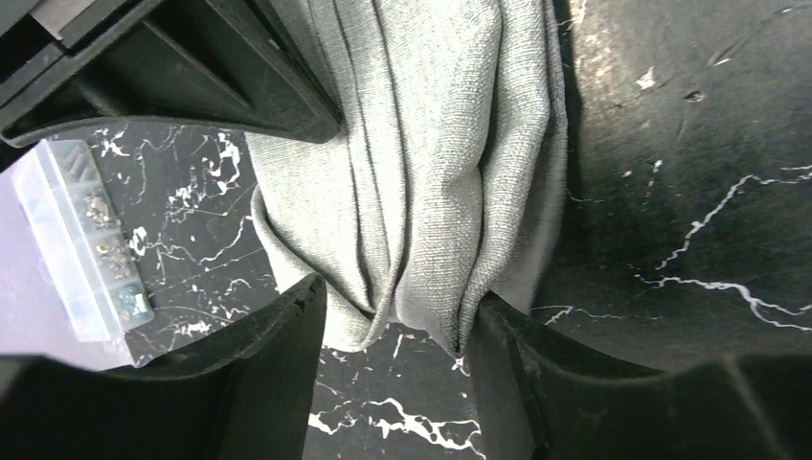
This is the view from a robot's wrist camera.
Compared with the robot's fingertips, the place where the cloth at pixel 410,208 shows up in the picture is higher.
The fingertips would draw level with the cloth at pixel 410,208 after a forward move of 0.039 m.
